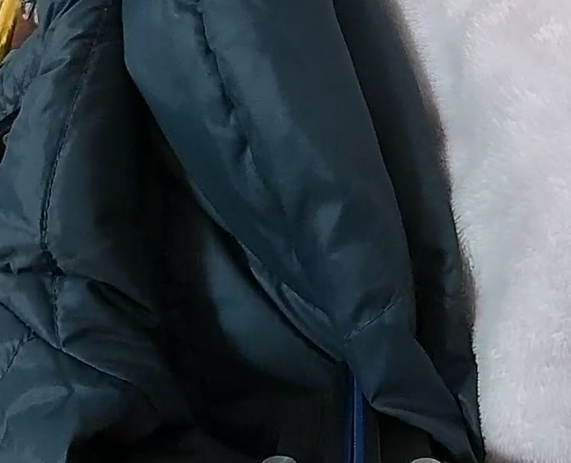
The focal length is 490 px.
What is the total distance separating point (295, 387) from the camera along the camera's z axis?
0.113 meters

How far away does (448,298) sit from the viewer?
0.106 metres

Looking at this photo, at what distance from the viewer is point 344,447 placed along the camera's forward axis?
81mm

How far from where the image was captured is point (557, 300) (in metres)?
0.087

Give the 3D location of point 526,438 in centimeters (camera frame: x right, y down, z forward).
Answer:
(4.8, 4.3, 8.5)

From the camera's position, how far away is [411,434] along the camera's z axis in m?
0.084

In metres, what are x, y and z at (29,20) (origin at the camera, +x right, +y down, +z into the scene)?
(-0.755, -0.604, 1.166)

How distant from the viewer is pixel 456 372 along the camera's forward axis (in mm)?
100

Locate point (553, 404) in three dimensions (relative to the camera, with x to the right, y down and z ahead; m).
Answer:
(0.053, 0.034, 0.082)

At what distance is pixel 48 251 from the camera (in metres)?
0.111

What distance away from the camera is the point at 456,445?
8.4 centimetres

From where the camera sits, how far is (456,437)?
0.278 feet
